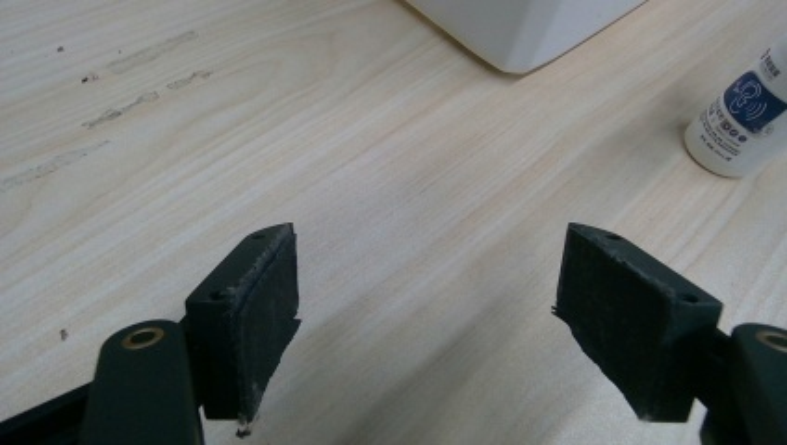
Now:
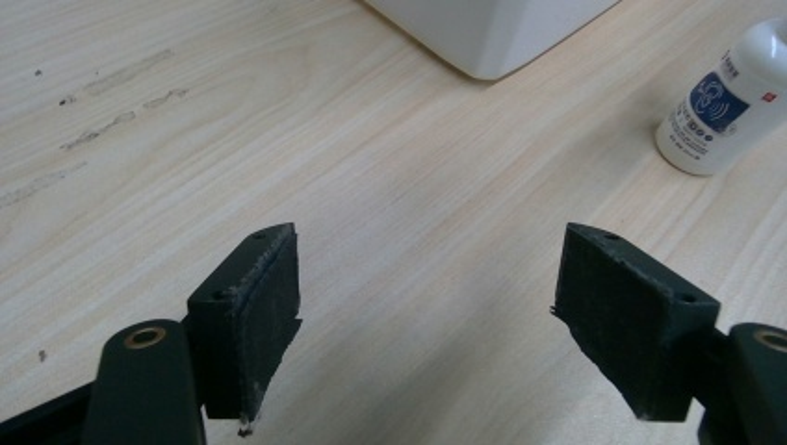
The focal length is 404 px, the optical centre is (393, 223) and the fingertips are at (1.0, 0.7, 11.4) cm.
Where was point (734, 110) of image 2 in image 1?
[772, 110]
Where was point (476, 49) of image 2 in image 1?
[507, 42]
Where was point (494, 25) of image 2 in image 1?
[529, 16]
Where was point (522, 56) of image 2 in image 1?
[552, 51]
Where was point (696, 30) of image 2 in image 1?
[725, 32]
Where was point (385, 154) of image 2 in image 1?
[412, 144]
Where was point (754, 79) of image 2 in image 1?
out of view
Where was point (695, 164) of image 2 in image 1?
[725, 165]
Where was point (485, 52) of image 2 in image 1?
[516, 46]
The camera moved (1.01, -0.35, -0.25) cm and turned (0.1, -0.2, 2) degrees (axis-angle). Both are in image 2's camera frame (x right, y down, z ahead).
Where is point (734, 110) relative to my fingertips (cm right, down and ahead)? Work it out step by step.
In image 1: (772, 110)
Lens distortion: small
With the camera's turn undone = (772, 110) rotated by (-0.1, 0.2, -2) degrees = (770, 97)
Parallax in x = 770 - 734 = 36 px
Pixels from centre = 770 - 393 = 377 px
Depth = (focal length * move right - pixels from centre * move ahead) / parallax = (404 * 1.01 - 377 * (-0.25)) / 36 = (408.04 - (-94.25)) / 36 = 502.29 / 36 = 14.0 cm
Right of the camera = (x - centre x) * depth / focal length = (734 - 393) * 14.0 / 404 = 11.8 cm
Down from the camera = (y - centre y) * depth / focal length = (110 - 223) * 14.0 / 404 = -3.9 cm
From the fingertips = (right, down, depth) - fingertips = (11.8, -3.9, 14.0) - (1.0, 0.7, 11.4) = (10.8, -4.6, 2.6) cm
If I closed now, would that point be between the fingertips? no
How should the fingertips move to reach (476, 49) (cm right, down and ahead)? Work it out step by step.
In image 1: (507, 42)
Lens distortion: small
With the camera's turn undone = (507, 42) rotated by (-0.1, 0.2, -2) degrees = (502, 39)
Parallax in x = 502 - 476 = 26 px
Pixels from centre = 502 - 393 = 109 px
Depth = (focal length * move right - pixels from centre * move ahead) / parallax = (404 * 1.01 - 109 * (-0.25)) / 26 = (408.04 - (-27.25)) / 26 = 435.29 / 26 = 16.7 cm
Right of the camera = (x - centre x) * depth / focal length = (476 - 393) * 16.7 / 404 = 3.4 cm
Down from the camera = (y - centre y) * depth / focal length = (49 - 223) * 16.7 / 404 = -7.2 cm
From the fingertips = (right, down, depth) - fingertips = (3.4, -7.2, 16.7) - (1.0, 0.7, 11.4) = (2.4, -7.9, 5.3) cm
If I closed now, would that point be between the fingertips? no
